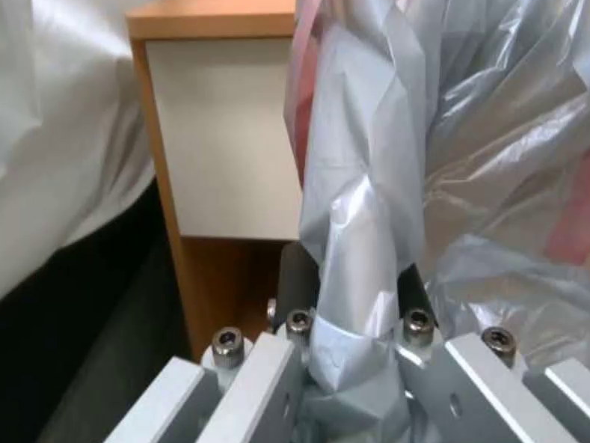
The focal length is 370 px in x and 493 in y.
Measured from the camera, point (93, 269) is 0.393 m away.
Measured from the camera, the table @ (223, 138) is 0.332 m away.
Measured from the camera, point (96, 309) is 0.410 m away.
